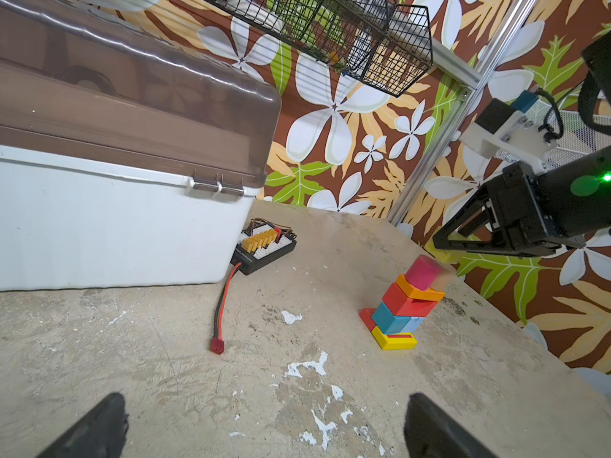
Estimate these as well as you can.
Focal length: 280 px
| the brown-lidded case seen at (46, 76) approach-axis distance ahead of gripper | 15.1 centimeters |
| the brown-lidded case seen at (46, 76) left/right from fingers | left 13.9 centimeters |
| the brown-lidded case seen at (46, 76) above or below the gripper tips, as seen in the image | above |
